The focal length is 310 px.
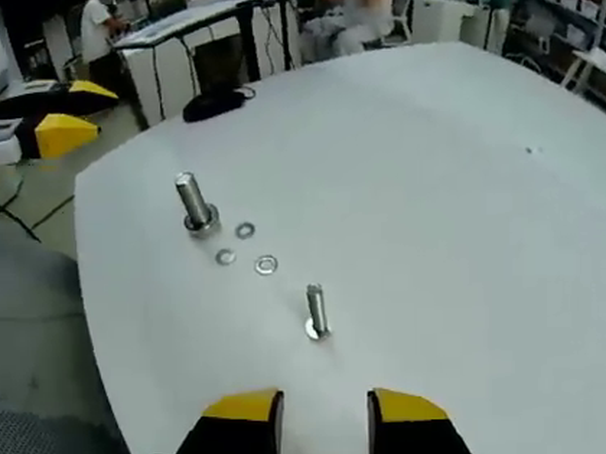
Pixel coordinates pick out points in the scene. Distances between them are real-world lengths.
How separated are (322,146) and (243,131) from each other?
13.1 cm

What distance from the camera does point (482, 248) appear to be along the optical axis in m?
0.252

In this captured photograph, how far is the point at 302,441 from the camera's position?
163mm

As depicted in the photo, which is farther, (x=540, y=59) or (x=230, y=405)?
(x=540, y=59)

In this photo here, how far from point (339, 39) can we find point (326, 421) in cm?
229.7

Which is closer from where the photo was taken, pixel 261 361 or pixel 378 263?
pixel 261 361

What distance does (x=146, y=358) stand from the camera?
0.213 meters

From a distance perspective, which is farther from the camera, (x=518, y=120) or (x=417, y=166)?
(x=518, y=120)

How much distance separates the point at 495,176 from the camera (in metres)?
0.321

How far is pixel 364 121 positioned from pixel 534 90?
55.5 centimetres

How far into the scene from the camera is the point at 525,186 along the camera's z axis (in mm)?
306

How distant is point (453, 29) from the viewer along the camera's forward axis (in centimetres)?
265.6

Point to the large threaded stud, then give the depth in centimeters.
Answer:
[194, 201], 26.5 centimeters

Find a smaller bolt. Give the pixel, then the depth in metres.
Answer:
[318, 312], 0.192 metres

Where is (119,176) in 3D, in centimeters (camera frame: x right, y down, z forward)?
(-28.5, -8.4, 40.9)

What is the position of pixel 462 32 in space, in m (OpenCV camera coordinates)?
(1.869, -2.443, 2.794)

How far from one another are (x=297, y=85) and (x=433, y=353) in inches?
20.18

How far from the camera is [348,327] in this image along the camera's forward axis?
217 mm

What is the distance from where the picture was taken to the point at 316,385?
0.190 meters
